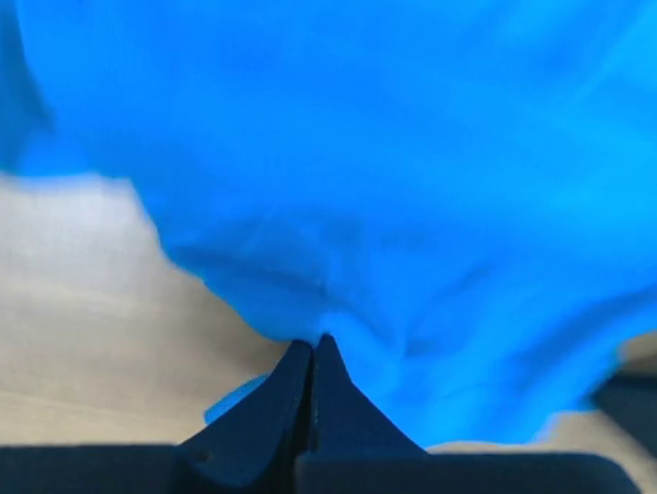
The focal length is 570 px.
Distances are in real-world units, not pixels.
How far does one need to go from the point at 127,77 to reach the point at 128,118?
0.01 meters

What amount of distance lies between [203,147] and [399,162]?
0.06 meters

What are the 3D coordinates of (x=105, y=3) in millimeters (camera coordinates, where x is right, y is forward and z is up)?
(-53, 140, 58)

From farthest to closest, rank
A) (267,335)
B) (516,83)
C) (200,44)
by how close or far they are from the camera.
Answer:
1. (267,335)
2. (516,83)
3. (200,44)

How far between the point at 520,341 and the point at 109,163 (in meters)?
0.15

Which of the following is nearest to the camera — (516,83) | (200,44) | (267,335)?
(200,44)

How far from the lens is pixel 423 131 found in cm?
17.0

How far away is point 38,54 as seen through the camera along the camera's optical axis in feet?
0.46

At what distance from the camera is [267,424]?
0.282 ft

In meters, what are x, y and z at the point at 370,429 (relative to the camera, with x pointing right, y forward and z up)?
(0.006, 0.083, -0.027)

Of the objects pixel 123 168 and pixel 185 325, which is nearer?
pixel 123 168

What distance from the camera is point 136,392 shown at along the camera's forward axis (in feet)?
0.64

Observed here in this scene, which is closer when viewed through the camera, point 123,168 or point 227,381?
point 123,168

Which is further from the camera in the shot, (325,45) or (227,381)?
(227,381)

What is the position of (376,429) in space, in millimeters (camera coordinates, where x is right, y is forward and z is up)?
(7, 83, -27)

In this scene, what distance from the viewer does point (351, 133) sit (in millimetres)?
166

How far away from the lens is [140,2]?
5.60 inches

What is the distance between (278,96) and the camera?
6.26 inches

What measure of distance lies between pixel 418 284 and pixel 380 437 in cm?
11.2

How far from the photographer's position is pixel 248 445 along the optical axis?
7.7 cm

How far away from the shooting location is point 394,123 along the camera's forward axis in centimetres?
16.8

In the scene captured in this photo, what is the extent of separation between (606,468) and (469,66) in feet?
0.50

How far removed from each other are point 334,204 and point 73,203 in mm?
77
